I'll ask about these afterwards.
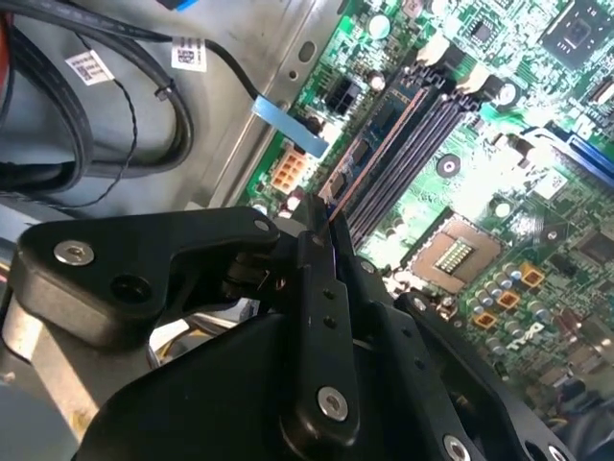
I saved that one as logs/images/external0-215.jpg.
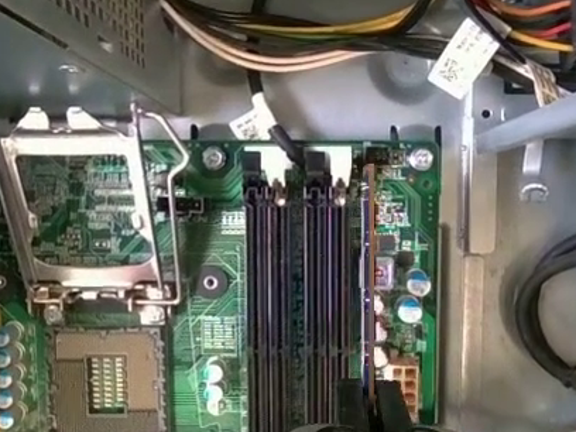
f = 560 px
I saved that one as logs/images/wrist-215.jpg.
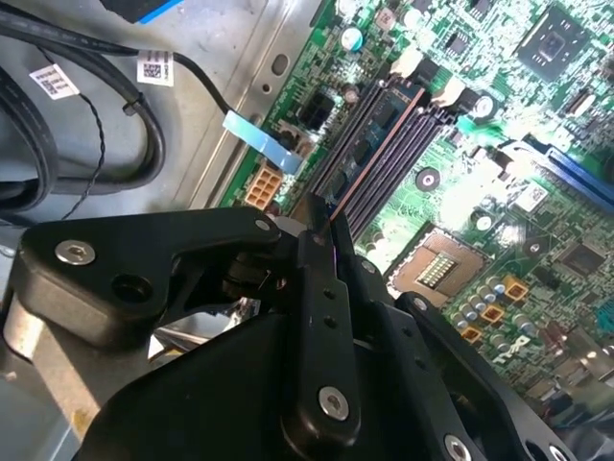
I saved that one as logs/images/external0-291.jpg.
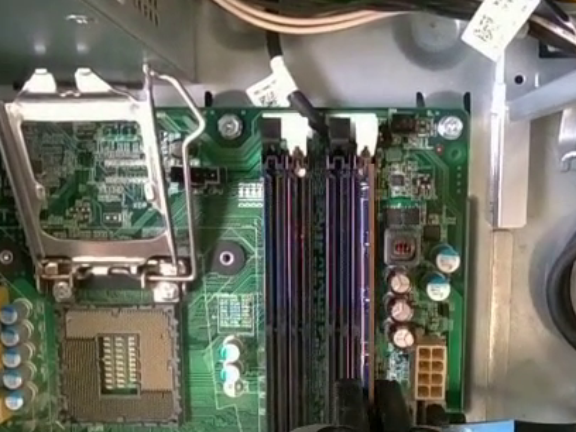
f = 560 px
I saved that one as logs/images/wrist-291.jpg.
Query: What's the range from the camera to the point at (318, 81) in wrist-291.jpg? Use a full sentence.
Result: The z-distance from the camera to the point at (318, 81) in wrist-291.jpg is 19.2 cm.
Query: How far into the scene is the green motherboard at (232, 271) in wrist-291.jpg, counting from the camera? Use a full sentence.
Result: The image puts the green motherboard at (232, 271) in wrist-291.jpg at a depth of 18.8 cm.
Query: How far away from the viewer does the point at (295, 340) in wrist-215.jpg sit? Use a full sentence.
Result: The camera is separated from the point at (295, 340) in wrist-215.jpg by 19.1 cm.
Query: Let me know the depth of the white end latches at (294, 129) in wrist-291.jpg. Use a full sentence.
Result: From where the picture was taken, the white end latches at (294, 129) in wrist-291.jpg is about 17.0 cm away.
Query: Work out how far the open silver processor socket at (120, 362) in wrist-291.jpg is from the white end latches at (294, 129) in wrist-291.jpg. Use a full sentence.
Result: The estimated distance from the white end latches at (294, 129) in wrist-291.jpg to the open silver processor socket at (120, 362) in wrist-291.jpg is 9.9 cm.
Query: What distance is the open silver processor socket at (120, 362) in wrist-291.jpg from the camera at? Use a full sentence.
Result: From the lens, the open silver processor socket at (120, 362) in wrist-291.jpg is about 19.2 cm away.
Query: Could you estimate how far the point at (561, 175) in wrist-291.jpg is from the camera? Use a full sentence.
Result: The depth at the point at (561, 175) in wrist-291.jpg is 19.2 cm.
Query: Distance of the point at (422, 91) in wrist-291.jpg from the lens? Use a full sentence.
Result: Measured from the camera, the point at (422, 91) in wrist-291.jpg is 19.1 cm away.
